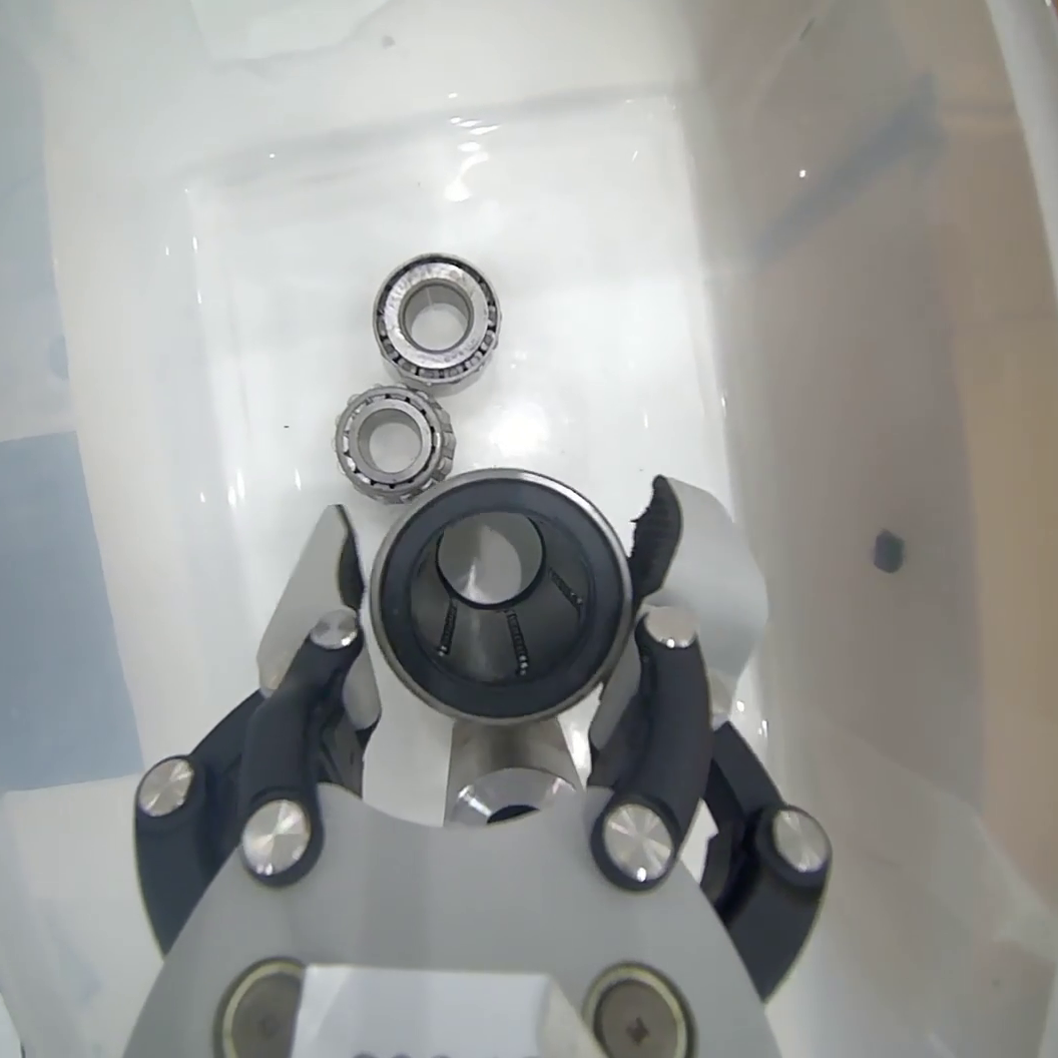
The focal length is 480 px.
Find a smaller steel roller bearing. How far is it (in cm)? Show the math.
Location: (387, 406)
Edges: (341, 465), (449, 418)
Size in pixels = √((449 − 341)² + (465 − 418)²) = 118 px
Real size ≈ 3.6 cm
Distance = focal length × real size ÷ size in pixels = 480 × 3.6 ÷ 118 = 14.6 cm
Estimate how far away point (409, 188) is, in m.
0.154
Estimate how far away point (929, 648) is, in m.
0.098
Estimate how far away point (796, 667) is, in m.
0.146
